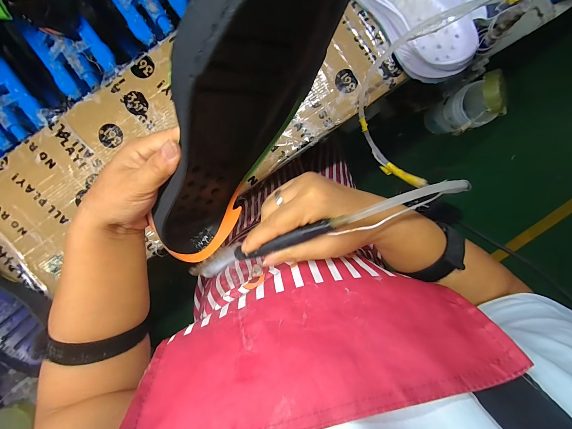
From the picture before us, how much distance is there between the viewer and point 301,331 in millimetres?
175

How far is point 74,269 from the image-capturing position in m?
0.221

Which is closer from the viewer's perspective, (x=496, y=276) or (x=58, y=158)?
(x=496, y=276)

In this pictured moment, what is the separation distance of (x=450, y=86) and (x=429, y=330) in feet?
1.451

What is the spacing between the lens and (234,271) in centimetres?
34.9

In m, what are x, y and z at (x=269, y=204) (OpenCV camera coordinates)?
(-0.014, -0.008, 0.216)

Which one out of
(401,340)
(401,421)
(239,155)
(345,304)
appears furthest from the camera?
(239,155)

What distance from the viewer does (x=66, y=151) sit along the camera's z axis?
37.4 centimetres

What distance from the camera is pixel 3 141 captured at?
0.416 meters

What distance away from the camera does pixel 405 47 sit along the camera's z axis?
338mm

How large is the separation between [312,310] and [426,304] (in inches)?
3.42

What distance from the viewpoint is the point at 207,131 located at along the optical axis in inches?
7.25

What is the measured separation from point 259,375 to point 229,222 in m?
0.168

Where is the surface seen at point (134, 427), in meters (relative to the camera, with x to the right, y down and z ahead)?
(-0.088, 0.124, 0.148)

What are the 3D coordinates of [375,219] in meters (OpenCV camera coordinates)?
(0.067, 0.004, 0.190)

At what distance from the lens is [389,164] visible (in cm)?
39.1

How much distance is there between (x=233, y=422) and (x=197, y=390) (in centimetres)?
3.2

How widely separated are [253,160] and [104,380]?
0.815 feet

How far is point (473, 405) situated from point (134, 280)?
0.903ft

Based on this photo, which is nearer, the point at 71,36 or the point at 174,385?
the point at 174,385

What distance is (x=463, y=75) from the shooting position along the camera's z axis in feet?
1.436

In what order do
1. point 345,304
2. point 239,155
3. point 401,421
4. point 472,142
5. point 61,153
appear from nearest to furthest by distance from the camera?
point 401,421 → point 345,304 → point 239,155 → point 61,153 → point 472,142
